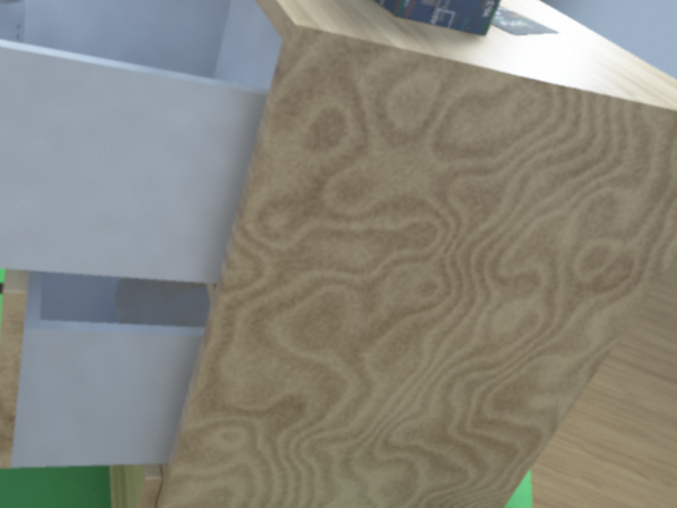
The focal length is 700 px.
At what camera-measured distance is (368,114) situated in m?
0.343

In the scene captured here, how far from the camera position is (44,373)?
0.399m

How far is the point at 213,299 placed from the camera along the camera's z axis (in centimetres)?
39.3

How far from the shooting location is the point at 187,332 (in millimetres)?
417

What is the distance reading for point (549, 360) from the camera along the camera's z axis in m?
0.504

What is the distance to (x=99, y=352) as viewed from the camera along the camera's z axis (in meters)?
0.402

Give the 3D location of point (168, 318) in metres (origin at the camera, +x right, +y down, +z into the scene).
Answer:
(-0.146, 0.055, 0.592)

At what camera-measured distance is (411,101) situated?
13.63 inches

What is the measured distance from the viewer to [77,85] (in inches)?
12.22

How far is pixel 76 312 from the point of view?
1.861ft

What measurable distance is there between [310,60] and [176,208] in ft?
0.348

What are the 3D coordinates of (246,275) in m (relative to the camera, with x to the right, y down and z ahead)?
(-0.050, 0.012, 0.378)

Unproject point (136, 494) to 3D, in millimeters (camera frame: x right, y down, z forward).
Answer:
(-147, 174, 499)

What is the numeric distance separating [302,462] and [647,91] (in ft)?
1.073
